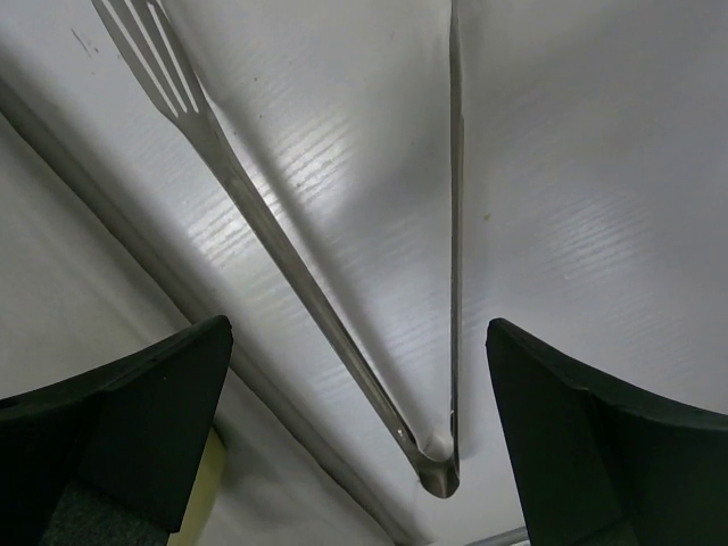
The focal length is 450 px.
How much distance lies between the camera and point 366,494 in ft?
0.851

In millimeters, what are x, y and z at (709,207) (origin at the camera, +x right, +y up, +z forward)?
(138, 26, 182)

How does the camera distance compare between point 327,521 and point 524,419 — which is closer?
point 524,419

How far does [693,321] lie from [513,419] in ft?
0.437

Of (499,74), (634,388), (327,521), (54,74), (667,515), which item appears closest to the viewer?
(667,515)

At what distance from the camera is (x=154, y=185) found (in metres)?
0.212

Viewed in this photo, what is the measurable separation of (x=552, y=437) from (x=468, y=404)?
0.142 metres

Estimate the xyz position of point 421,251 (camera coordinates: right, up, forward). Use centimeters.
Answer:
(2.2, 0.8, 20.6)

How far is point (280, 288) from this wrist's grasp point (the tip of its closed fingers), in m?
0.085

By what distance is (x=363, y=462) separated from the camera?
0.257 m

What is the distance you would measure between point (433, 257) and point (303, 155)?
0.245 ft

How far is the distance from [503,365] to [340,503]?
0.557 ft

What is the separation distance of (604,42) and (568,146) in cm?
3.9

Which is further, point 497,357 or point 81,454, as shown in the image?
point 497,357

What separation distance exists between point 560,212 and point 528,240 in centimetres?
1.8

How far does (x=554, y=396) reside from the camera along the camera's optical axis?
94 millimetres

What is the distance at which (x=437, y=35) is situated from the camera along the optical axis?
0.173m

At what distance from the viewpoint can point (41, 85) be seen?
7.95 inches

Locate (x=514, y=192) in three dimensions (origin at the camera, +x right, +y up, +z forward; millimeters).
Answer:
(60, 33, 190)

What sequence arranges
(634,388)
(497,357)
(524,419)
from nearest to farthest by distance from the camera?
1. (634,388)
2. (524,419)
3. (497,357)

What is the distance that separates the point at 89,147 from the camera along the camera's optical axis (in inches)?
8.26

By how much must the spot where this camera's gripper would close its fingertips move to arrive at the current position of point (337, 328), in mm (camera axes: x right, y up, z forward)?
(-13, -10, 77)

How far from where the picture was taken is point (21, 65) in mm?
200

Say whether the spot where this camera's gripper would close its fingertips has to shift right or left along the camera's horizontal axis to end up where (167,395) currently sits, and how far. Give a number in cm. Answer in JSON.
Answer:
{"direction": "left", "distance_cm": 4.4}

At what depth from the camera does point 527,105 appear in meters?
0.177

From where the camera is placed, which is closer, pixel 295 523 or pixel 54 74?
pixel 54 74

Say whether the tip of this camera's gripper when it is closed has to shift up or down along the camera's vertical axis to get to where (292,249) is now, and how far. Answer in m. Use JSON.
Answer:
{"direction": "up", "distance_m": 0.029}
